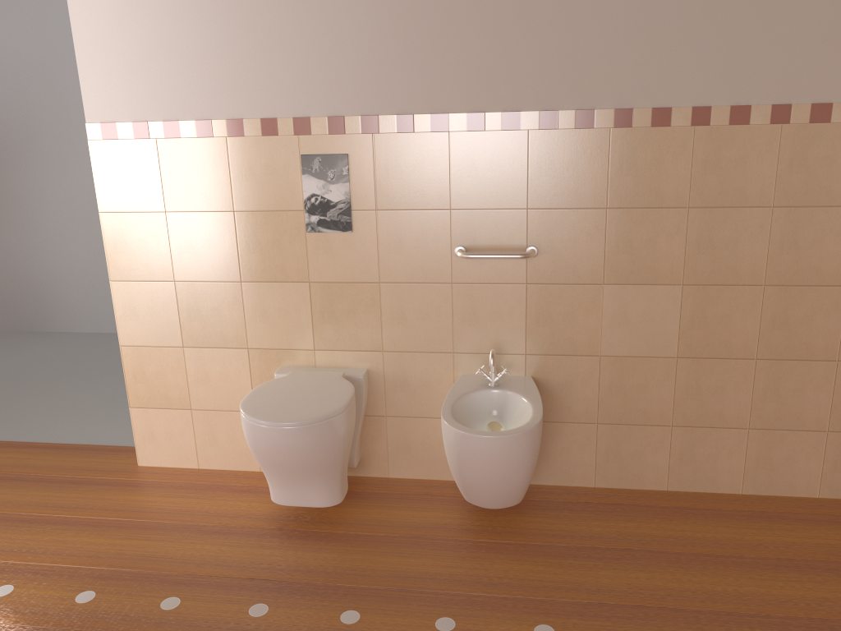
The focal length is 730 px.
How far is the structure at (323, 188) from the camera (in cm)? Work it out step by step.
Edge pixels: (323, 154), (328, 231)
Physical size ≈ 27.7 cm
Size in the image = √((328 - 323)² + (231 - 154)²) = 77 px
Distance from the camera = focal length · physical size / size in the image = 730 · 27.7 / 77 = 262.6 cm
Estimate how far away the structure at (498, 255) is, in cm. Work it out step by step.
Edge pixels: (454, 252), (537, 252)
Physical size ≈ 29.1 cm
Size in the image = 537 - 454 = 83 px
Distance from the camera = focal length · physical size / size in the image = 730 · 29.1 / 83 = 255.9 cm
